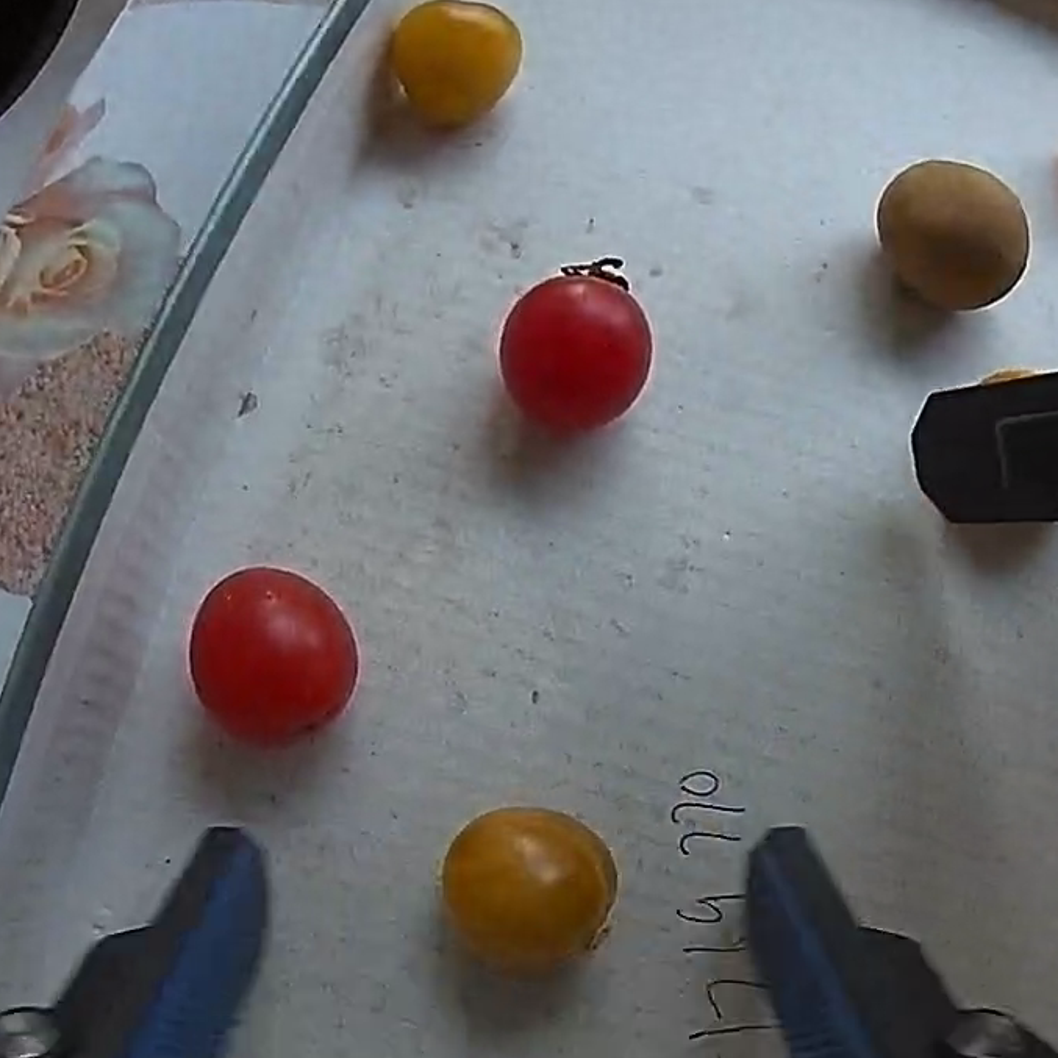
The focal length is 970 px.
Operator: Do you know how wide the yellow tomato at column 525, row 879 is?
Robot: about 2.1 centimeters
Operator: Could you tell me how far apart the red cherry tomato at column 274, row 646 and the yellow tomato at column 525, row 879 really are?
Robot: about 4.2 centimeters
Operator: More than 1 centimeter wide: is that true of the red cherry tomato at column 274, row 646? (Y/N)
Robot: Y
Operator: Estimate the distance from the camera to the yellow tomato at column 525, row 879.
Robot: about 11.0 centimeters
